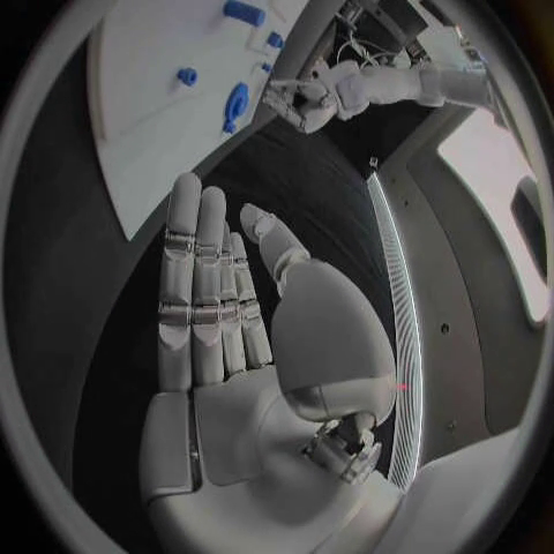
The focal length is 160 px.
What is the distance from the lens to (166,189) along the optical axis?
17.8 cm

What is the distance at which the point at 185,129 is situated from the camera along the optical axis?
14.6cm

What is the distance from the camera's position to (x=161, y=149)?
0.125m

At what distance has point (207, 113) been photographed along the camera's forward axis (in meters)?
0.165

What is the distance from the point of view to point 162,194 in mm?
172

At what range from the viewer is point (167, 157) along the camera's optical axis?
14.4 centimetres

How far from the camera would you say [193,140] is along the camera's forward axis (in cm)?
17.5

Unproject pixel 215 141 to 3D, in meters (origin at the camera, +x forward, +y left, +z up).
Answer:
(0.240, 0.109, 0.204)

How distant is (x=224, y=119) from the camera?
0.222 metres

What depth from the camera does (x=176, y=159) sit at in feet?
0.536
